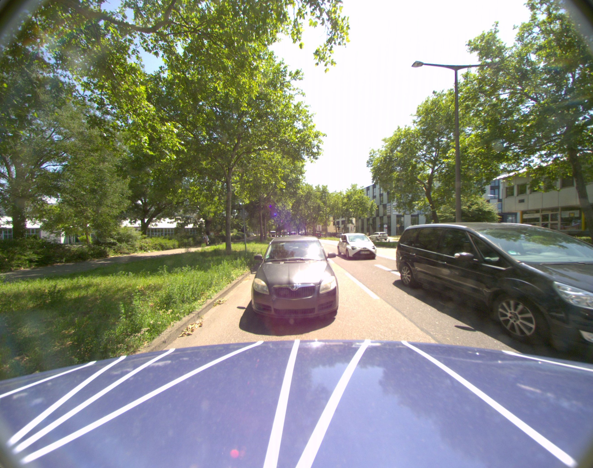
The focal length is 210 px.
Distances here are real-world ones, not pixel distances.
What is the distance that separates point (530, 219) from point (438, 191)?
40.5 ft

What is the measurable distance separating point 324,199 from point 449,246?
52396 mm

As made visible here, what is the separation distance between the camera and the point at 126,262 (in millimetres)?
11835

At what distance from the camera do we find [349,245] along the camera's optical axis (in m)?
12.5

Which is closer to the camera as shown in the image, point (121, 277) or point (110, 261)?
point (121, 277)

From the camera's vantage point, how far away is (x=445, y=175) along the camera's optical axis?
2396 centimetres

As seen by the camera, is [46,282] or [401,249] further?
[46,282]

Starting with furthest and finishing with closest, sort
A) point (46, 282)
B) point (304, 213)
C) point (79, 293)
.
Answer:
1. point (304, 213)
2. point (46, 282)
3. point (79, 293)

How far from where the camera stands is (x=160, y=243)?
18.9 metres

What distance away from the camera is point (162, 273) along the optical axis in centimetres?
717

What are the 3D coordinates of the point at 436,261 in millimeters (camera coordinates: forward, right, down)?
(4182, 2779, 507)

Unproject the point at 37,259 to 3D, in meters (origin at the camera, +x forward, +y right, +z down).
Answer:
(9.64, -12.04, 1.05)

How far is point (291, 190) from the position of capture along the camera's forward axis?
109 feet

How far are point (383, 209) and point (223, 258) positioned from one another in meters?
64.0

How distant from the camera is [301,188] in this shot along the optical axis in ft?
114

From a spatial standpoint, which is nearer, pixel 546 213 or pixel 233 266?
pixel 233 266

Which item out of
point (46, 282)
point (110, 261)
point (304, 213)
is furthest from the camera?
point (304, 213)

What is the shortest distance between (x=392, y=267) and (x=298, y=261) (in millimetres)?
3207

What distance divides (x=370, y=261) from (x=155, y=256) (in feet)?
47.6

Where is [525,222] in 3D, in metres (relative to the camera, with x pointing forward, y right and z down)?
(26.95, 29.49, -1.84)

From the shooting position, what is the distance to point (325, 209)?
54.8 meters

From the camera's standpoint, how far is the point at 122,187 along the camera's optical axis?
15027 millimetres

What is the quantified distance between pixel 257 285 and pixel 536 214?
37436 mm
